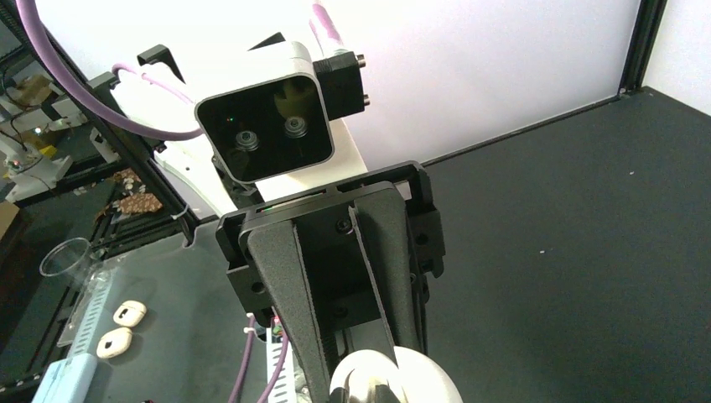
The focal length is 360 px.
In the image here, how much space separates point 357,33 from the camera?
24.63 inches

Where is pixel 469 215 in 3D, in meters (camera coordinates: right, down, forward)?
(0.204, 0.022, 0.624)

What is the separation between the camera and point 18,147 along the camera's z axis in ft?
3.449

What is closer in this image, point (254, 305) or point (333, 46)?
point (333, 46)

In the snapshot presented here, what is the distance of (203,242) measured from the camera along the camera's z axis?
759 millimetres

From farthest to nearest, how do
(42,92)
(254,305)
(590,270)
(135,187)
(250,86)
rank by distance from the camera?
(135,187)
(42,92)
(590,270)
(254,305)
(250,86)

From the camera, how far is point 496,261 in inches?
21.47

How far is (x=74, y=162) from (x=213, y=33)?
952mm

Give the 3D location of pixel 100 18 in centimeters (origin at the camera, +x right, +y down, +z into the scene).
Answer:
(-37.8, -27.7, 54.0)

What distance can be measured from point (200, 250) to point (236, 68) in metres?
0.691

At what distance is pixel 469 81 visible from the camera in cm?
73.0

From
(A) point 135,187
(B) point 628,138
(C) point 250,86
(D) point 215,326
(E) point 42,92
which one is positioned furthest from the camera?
(A) point 135,187

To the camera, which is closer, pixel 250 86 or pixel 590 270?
pixel 250 86

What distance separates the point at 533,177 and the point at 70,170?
4.382ft

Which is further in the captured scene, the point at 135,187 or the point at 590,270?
the point at 135,187

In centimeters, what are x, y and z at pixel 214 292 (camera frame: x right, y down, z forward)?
(-24.7, 16.1, 65.0)

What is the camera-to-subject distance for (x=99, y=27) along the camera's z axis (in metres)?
0.547

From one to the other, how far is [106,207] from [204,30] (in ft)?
2.154

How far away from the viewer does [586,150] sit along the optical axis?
65.9 centimetres

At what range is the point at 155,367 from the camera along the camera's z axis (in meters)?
0.569

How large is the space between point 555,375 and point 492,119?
54.7 cm

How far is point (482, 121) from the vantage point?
0.799 meters

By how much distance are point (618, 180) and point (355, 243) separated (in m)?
0.616
